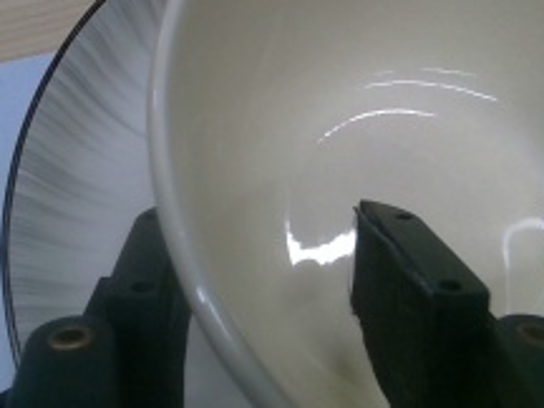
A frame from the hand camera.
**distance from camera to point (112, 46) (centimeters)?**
12.6 centimeters

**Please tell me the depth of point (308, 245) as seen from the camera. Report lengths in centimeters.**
12.5 centimeters

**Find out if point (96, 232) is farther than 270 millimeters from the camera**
no

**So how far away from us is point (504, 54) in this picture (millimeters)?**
152 millimeters

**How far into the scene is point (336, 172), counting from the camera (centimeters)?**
14.0 centimeters

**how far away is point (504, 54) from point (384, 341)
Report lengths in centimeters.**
10.0 centimeters

